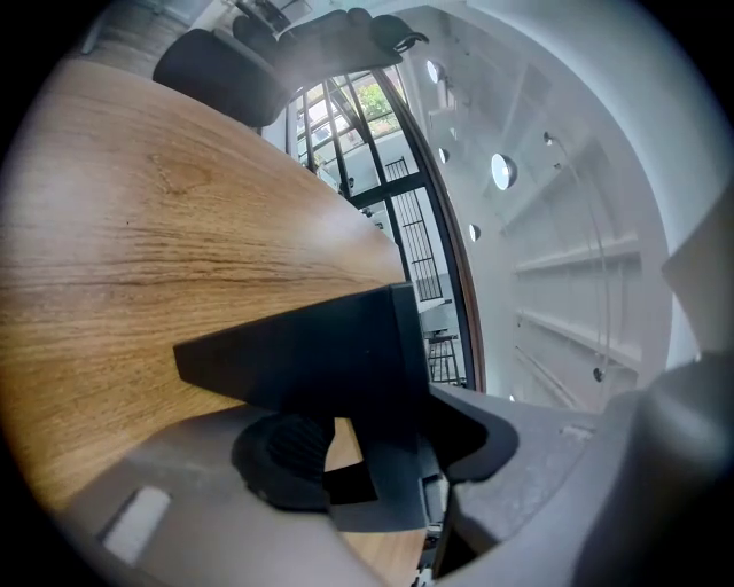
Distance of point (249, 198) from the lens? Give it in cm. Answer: 11.9
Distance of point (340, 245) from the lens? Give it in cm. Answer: 24.4
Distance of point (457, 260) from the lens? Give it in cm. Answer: 56.9
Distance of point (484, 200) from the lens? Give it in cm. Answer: 406.3
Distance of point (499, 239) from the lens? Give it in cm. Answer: 421.5
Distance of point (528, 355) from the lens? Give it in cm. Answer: 385.4
